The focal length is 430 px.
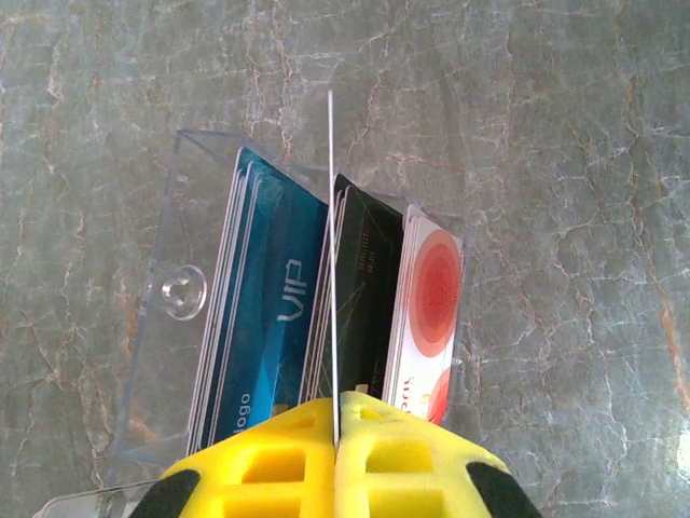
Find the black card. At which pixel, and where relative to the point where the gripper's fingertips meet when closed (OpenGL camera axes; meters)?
(367, 281), offset (0.009, 0.027, -0.063)

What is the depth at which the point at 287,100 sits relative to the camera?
0.772 feet

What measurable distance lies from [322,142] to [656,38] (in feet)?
0.562

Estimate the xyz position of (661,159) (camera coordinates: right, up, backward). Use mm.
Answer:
(151, 47, -197)

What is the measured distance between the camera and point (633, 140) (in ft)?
0.659

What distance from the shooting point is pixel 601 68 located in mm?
208

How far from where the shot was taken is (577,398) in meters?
0.190

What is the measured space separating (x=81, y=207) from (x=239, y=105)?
11.2 cm

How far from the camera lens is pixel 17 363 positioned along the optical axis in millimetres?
242

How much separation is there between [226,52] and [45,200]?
0.463ft

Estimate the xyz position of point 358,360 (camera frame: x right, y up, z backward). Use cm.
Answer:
(0.7, -3.7, -15.4)

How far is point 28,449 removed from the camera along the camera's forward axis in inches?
9.17

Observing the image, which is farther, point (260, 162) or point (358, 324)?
point (358, 324)

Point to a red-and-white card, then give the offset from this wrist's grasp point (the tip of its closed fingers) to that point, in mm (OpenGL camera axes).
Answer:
(431,303), offset (36, 17, -80)

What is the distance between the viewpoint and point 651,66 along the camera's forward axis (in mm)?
204

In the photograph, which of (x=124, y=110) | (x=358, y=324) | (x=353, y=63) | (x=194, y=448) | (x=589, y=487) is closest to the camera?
(x=194, y=448)

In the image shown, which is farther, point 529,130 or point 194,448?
point 529,130

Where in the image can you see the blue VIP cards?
(271, 313)

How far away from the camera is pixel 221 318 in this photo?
12.0 cm

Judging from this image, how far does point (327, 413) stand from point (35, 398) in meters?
0.236
